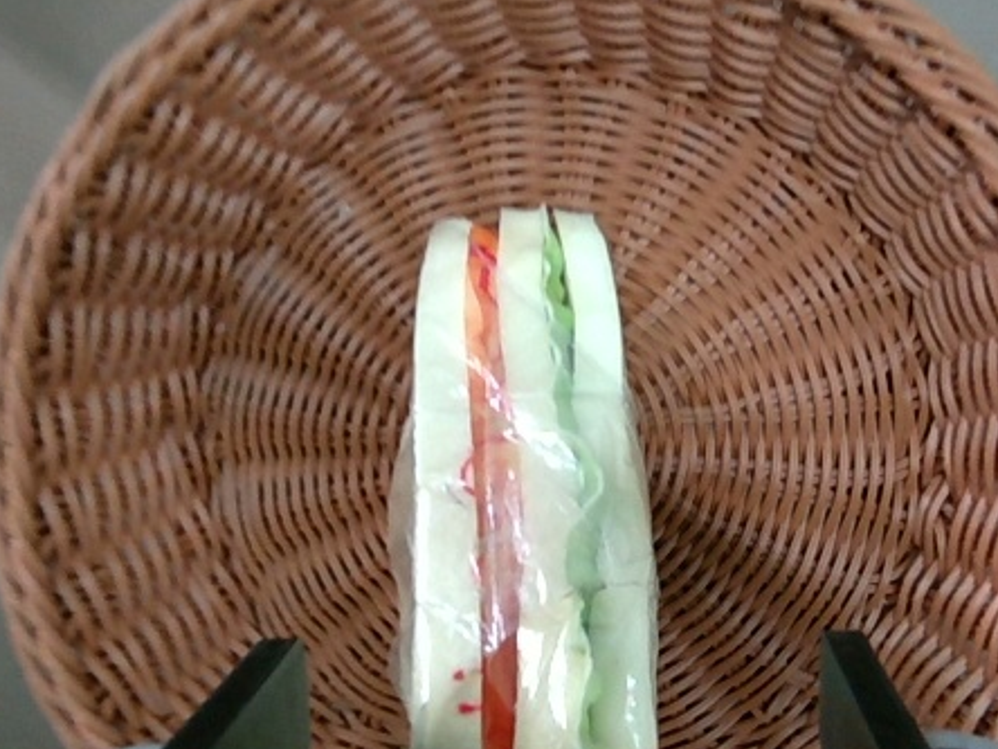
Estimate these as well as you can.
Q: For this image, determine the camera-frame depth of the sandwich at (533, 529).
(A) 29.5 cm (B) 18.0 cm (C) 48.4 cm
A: B
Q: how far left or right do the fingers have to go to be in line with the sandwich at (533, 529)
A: Left: 0.6 cm.
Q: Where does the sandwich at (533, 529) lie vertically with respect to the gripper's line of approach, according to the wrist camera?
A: Up: 0.8 cm.
